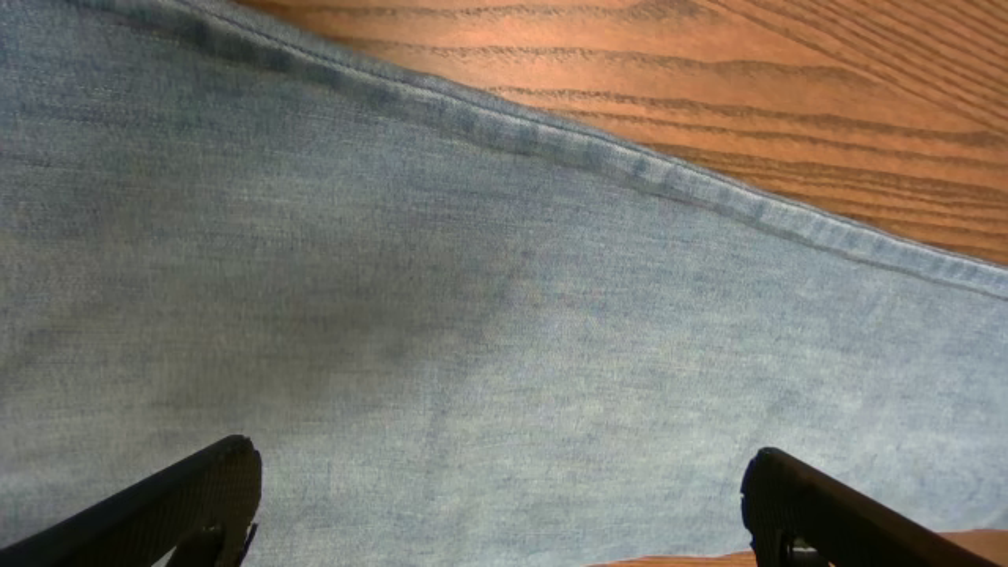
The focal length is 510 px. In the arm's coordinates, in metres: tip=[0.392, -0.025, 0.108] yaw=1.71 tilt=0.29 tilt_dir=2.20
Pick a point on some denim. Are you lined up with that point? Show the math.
Denim: at (348, 265)
Spot straight below the gripper: (427, 279)
Offset right in the picture ≈ -0.029 m
Offset up in the picture ≈ 0.008 m
Picture right, in the arm's axes = (cos(yaw), sin(yaw)) = (cos(1.71), sin(1.71)) = (-0.139, 0.990)
Picture up, in the arm's axes = (-sin(yaw), cos(yaw)) = (-0.990, -0.139)
Move = offset right · picture right + offset up · picture up = -0.029 · (-0.139, 0.990) + 0.008 · (-0.990, -0.139) = (-0.004, -0.030) m
Target = tip + move = (0.392, -0.025) + (-0.004, -0.030) = (0.388, -0.055) m
Distance to move = √((-0.004)² + (-0.030)²) = 0.030 m
Lined up (within 0.02 m)? 0.030 ≥ 0.02, so no
